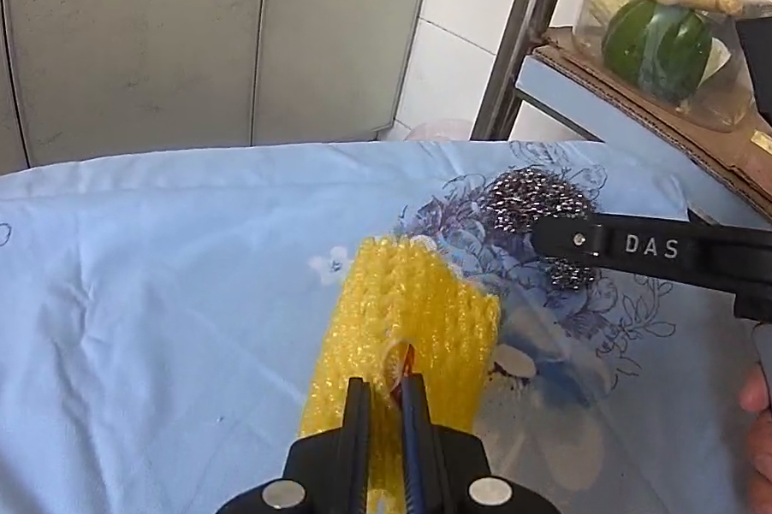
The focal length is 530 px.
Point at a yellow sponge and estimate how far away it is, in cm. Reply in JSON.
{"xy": [406, 311], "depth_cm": 13.6}
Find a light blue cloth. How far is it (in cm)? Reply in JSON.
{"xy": [26, 361], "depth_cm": 16.6}
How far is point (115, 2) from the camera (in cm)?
57.2
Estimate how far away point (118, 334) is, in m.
0.186
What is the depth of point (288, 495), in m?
0.074
